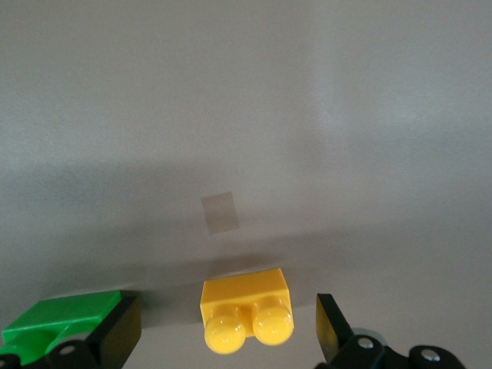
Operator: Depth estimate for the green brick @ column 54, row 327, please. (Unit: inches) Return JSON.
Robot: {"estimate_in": 7.9}
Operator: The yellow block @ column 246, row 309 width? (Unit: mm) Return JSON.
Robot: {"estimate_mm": 63}
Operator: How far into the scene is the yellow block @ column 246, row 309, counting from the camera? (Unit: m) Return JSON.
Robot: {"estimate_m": 0.211}
